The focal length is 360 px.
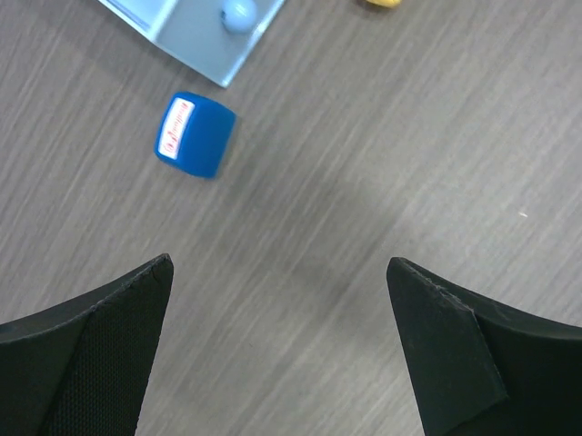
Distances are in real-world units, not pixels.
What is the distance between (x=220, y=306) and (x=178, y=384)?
63 millimetres

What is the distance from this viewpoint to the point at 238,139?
224 millimetres

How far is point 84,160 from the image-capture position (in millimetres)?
249

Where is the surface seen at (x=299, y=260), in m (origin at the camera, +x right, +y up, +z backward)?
(0.005, -0.025, -0.218)

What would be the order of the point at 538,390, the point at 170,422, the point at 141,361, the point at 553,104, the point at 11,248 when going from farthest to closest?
the point at 11,248 > the point at 170,422 > the point at 553,104 > the point at 141,361 > the point at 538,390

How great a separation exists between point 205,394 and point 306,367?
72 mm

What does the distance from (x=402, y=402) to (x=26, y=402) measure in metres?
0.197

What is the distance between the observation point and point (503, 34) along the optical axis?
0.190 m

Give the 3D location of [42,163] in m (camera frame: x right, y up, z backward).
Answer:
(-0.181, 0.041, -0.256)

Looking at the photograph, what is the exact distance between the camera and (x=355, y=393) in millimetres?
213

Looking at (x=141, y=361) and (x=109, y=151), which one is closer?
(x=141, y=361)

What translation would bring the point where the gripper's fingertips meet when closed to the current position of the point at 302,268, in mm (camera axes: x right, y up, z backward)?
(10, -11, -69)

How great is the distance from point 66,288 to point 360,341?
0.685ft

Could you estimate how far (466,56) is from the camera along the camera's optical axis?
19.5cm

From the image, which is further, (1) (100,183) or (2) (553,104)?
(1) (100,183)

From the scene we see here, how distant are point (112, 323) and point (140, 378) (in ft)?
0.098

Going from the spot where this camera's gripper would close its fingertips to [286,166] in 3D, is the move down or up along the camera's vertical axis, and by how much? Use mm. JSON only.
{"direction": "up", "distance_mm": 51}

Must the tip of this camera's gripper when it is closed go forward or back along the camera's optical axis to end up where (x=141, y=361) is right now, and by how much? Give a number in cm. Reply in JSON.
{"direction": "back", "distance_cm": 3.3}

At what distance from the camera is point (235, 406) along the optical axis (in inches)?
9.05

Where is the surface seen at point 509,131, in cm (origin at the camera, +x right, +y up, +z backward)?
(11.8, 4.8, -19.1)

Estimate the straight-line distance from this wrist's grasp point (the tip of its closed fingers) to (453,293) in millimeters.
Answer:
68

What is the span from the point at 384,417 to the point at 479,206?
0.135 metres

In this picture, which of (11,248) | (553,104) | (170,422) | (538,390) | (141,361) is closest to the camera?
(538,390)

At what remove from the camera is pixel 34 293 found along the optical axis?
10.28 inches

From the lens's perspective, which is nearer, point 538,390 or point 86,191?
point 538,390

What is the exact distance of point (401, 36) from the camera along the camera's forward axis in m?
0.202

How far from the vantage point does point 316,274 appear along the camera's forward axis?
0.709ft
